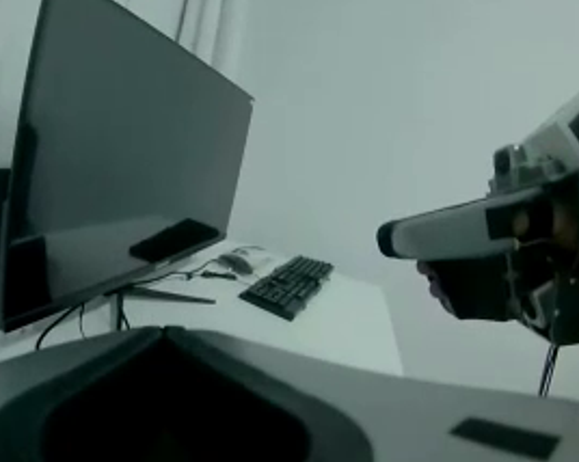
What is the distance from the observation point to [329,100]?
42.70 inches

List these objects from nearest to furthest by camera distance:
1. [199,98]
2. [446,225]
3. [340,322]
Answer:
[446,225], [199,98], [340,322]

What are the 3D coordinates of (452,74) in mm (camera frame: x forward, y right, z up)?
(1054, 574, 482)

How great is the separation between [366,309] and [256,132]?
0.660 m

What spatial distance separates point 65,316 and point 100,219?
0.237 metres

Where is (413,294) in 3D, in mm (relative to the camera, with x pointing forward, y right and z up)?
(1201, 429, -220)

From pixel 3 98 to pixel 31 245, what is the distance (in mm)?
259

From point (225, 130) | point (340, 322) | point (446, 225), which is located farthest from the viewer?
point (340, 322)

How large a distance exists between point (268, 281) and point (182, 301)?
266 mm

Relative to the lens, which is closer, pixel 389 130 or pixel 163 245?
pixel 163 245

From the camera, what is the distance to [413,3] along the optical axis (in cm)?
100.4

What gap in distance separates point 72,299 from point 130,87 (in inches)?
10.86

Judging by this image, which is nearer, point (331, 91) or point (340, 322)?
point (340, 322)

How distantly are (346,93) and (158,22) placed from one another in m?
0.655

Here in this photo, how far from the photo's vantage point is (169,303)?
645 millimetres

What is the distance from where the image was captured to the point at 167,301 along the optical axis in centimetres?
65.2

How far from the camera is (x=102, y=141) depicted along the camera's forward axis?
0.310 m

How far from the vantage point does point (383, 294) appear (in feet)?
3.739

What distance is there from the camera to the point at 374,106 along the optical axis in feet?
3.556

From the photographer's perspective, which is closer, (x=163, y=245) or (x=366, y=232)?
(x=163, y=245)

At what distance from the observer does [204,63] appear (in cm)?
48.6

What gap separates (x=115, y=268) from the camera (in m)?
0.410

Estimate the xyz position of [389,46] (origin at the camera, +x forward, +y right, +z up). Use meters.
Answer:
(1.039, 0.371, 0.586)
